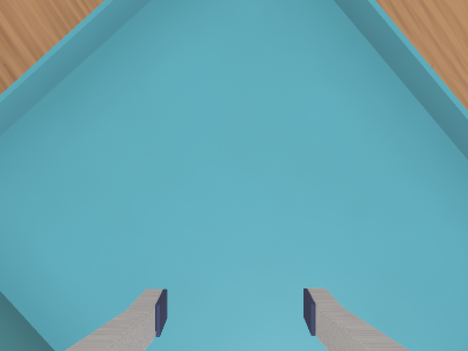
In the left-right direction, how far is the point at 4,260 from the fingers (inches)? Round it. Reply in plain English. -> The off-center distance of the point at 4,260 from the gripper centerline is 6 inches left.
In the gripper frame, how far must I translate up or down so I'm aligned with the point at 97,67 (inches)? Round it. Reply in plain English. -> On the wrist cam picture, the point at 97,67 is away from where the fingers aim, vertically, by 4 inches up.
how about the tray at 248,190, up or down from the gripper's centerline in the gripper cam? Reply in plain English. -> Aiming the end effector at the tray at 248,190 requires, in the camera image, a move up.
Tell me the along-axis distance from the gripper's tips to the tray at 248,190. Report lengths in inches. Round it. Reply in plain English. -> The axial distance from the jaws to the tray at 248,190 is 3 inches.
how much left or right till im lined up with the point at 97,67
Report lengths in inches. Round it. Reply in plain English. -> To be in line with the point at 97,67, the fingertips should slide 3 inches left.
